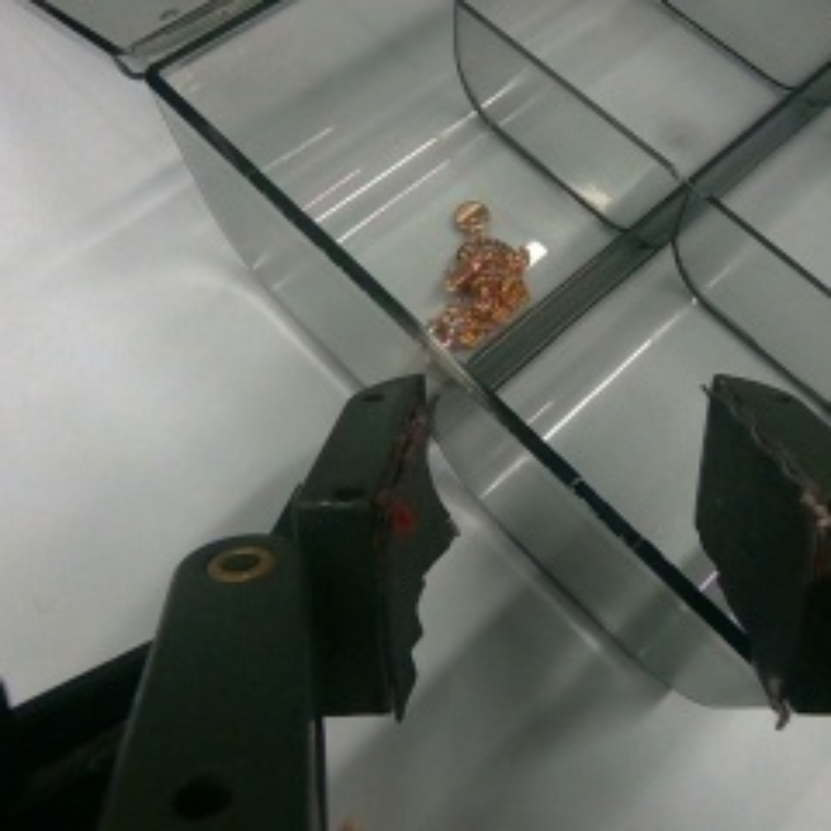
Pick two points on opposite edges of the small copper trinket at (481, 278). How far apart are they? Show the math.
Physical size ≈ 1.5 cm
Edge pixels: (449, 271), (523, 288)
Size in pixels = √((523 - 449)² + (288 - 271)²) = 76 px
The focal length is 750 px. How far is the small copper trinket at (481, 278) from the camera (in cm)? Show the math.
Distance = focal length × physical size / size in pixels = 750 × 1.5 / 76 = 14.8 cm
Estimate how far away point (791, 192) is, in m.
0.162
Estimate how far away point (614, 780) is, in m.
0.118
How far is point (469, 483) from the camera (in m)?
0.129
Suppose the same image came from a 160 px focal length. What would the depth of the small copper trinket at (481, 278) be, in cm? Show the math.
Distance = focal length × physical size / size in pixels = 160 × 1.5 / 76 = 3.2 cm
